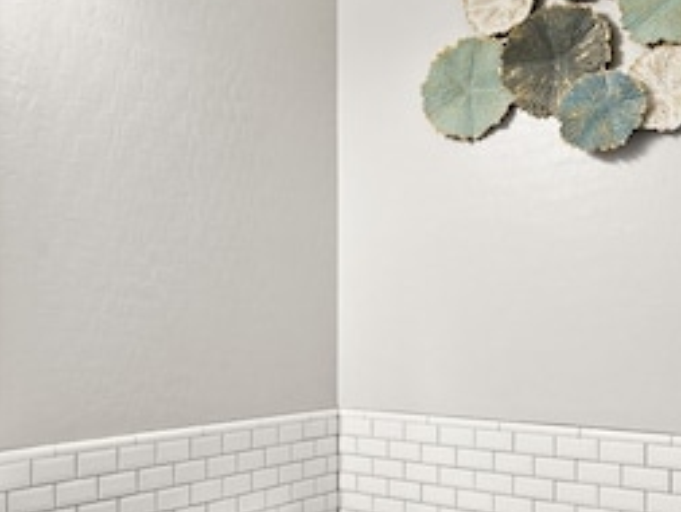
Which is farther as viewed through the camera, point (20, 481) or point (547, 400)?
point (547, 400)

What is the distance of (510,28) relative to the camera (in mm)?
2264

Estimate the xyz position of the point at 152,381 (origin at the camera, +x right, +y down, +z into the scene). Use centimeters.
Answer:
(-43, 29, 198)

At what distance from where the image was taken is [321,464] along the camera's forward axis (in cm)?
247

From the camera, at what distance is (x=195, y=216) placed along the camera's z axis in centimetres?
211

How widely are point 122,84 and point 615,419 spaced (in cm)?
137

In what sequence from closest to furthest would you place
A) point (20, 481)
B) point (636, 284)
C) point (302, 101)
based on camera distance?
point (20, 481) < point (636, 284) < point (302, 101)

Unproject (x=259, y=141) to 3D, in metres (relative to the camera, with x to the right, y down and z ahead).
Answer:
(-0.21, -0.30, 2.31)

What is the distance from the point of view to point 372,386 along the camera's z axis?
250 centimetres

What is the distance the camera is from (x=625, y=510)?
2.08 metres

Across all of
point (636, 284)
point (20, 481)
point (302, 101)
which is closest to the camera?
point (20, 481)

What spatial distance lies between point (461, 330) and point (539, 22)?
2.60 feet

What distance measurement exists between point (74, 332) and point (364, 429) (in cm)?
99

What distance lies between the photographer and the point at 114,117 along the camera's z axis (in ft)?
6.27

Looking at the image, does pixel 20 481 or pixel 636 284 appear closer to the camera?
pixel 20 481

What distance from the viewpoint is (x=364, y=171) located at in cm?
253

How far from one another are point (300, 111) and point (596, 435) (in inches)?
44.9

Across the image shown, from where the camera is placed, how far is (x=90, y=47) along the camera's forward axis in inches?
73.5

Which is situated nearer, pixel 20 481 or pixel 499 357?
pixel 20 481

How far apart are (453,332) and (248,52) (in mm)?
906

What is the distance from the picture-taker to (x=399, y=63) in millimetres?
2485

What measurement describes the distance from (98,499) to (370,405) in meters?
0.90

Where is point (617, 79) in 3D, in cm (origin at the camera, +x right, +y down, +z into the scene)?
(64, -41, 210)
